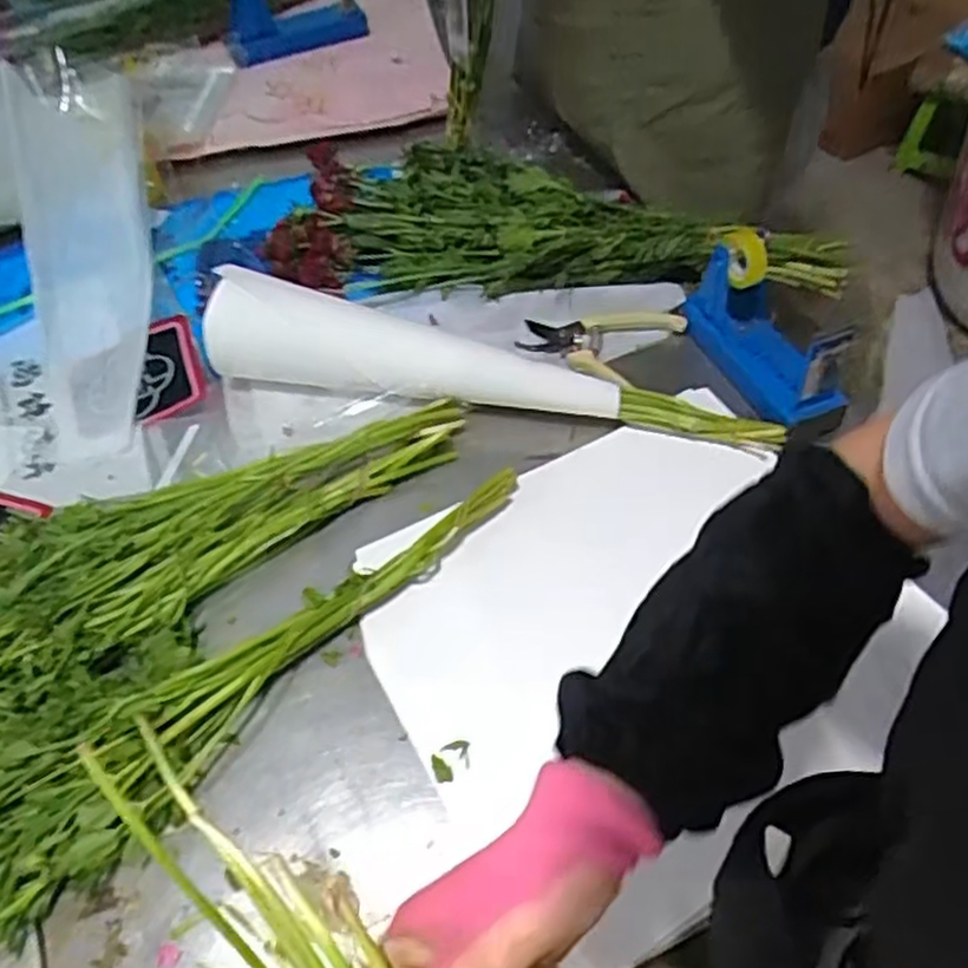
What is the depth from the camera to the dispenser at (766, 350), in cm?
81.1
